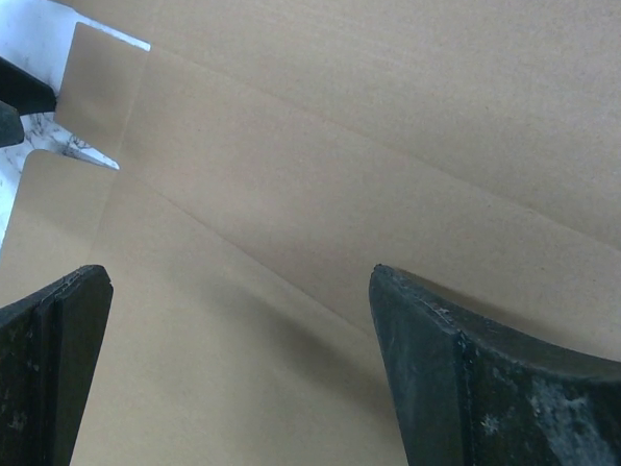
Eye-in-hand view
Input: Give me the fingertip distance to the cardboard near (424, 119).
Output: I estimate 0.078 metres.
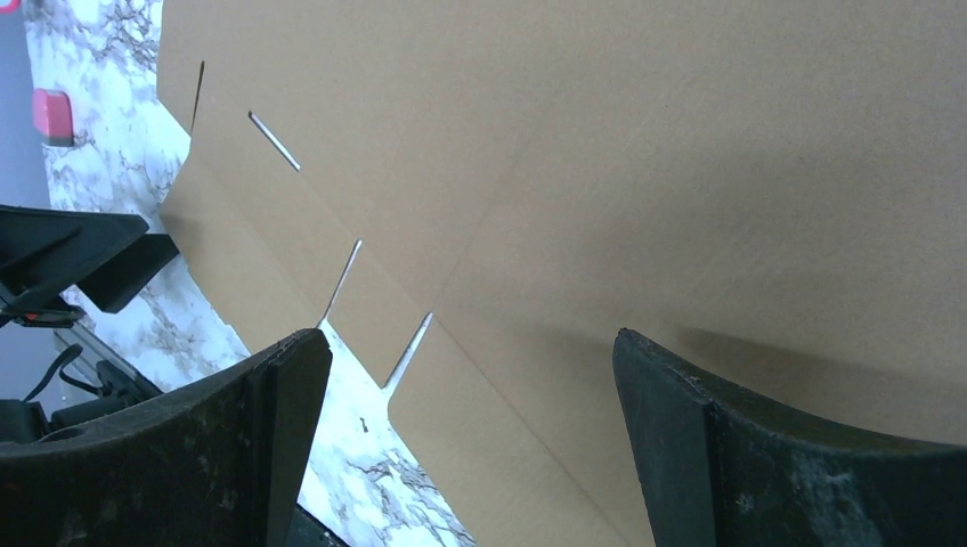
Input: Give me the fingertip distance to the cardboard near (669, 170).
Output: I estimate 0.085 metres.
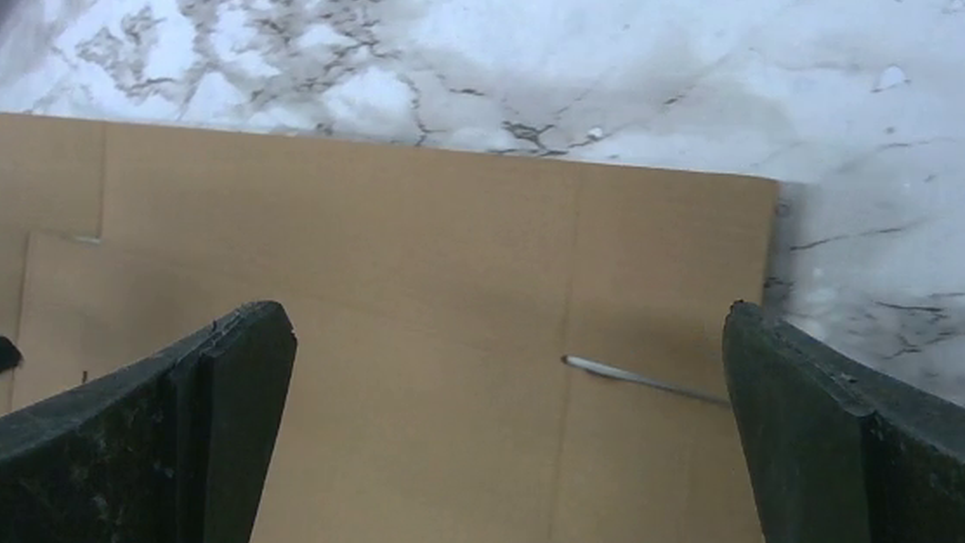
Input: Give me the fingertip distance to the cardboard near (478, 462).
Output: I estimate 0.106 metres.
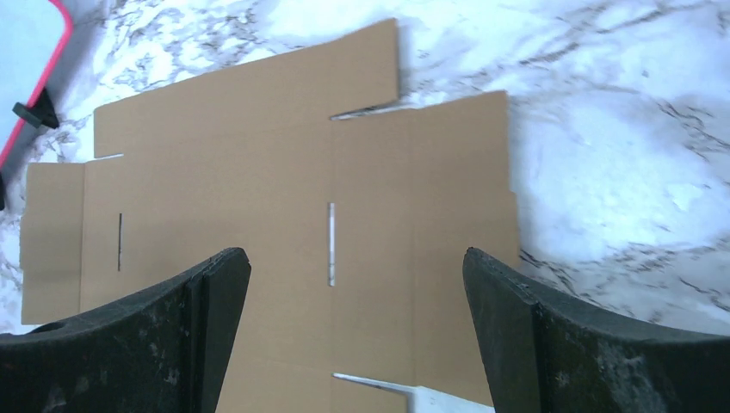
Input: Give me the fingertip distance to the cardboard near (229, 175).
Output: I estimate 0.209 metres.
